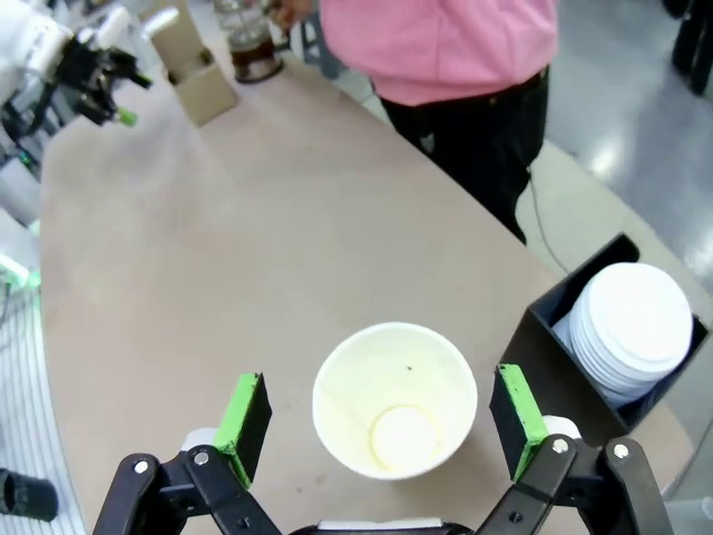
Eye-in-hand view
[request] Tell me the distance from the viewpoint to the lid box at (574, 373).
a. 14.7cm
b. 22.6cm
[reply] b
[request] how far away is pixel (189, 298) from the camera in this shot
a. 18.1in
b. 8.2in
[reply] a
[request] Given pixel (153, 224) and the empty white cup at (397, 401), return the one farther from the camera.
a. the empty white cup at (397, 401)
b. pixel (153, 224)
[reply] b
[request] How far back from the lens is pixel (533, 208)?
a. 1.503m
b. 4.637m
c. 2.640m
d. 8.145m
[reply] a
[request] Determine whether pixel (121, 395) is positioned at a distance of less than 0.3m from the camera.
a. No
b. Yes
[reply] a
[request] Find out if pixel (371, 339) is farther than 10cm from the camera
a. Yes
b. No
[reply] a
